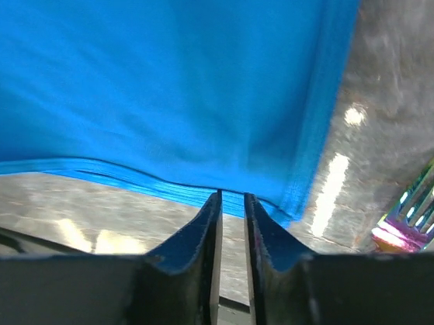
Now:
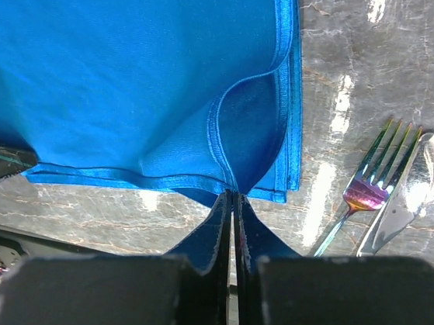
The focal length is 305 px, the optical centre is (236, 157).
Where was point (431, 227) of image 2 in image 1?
out of view
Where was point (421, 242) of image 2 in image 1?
out of view
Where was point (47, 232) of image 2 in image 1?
[45, 234]
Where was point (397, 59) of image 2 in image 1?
out of view
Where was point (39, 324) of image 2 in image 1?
on the gripper
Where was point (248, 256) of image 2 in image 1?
on the gripper
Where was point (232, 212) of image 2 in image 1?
on the gripper
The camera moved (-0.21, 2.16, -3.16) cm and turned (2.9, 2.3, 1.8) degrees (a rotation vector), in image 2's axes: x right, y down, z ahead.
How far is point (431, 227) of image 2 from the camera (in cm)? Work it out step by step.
In image 1: out of view, so can't triangulate
Depth ≈ 20.3 cm
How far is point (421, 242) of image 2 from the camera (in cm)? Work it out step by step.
In image 1: out of view, so can't triangulate
Depth ≈ 21.4 cm
